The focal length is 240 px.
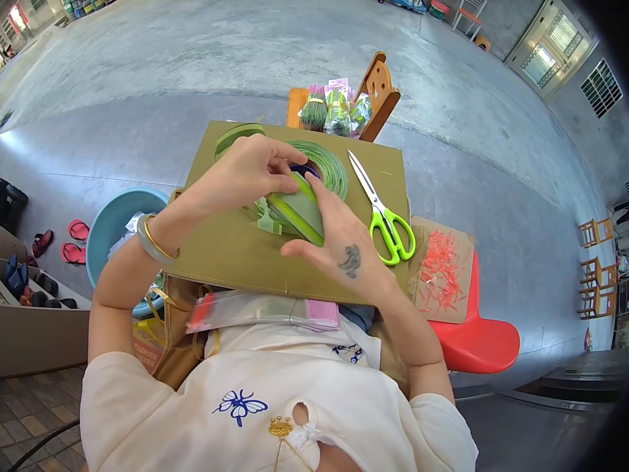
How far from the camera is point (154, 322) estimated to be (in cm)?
48.4

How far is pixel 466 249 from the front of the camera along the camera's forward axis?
26.61 inches

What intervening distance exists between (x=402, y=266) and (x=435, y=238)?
30.2 cm

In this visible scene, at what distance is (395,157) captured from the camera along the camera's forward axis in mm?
508

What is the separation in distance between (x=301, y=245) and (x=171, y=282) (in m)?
0.322

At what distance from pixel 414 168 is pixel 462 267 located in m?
0.655

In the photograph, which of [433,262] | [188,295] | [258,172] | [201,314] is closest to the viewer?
[258,172]

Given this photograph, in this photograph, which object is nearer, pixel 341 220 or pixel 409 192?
pixel 341 220

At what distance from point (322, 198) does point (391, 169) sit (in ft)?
0.996

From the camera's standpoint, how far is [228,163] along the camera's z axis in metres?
0.198

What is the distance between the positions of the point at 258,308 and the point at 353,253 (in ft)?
0.785

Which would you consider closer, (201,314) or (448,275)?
(201,314)

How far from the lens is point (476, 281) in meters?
0.668

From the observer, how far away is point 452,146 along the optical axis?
1229 mm

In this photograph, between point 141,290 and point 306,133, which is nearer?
point 141,290

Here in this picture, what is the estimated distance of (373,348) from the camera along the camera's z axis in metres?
0.410

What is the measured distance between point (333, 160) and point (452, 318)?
0.595 meters

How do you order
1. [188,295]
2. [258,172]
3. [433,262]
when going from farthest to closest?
1. [433,262]
2. [188,295]
3. [258,172]

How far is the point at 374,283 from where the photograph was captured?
25.1 centimetres

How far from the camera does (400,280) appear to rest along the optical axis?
443 millimetres

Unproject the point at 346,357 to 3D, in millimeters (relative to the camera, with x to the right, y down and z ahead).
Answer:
(56, 196, 354)

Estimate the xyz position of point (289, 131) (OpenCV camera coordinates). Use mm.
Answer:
(-53, -240, 516)

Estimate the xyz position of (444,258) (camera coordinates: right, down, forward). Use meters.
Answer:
(0.398, 0.068, 0.659)
